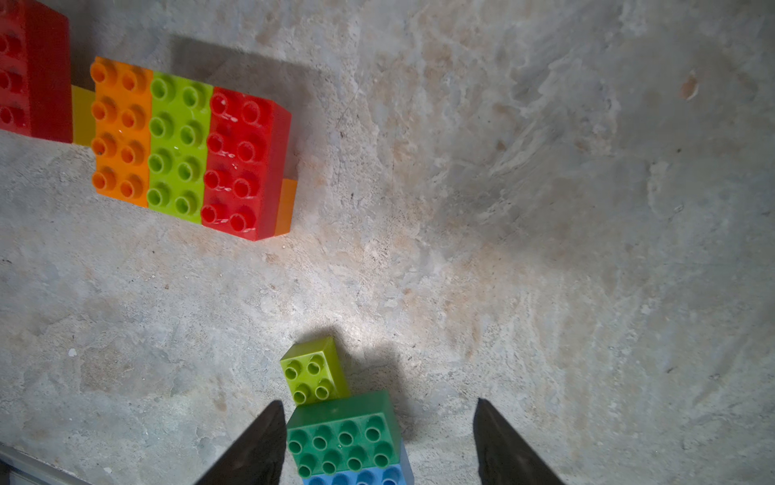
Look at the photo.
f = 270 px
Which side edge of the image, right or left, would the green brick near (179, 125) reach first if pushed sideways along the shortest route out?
Left.

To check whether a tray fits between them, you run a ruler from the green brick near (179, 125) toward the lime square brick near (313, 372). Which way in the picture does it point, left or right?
Right.

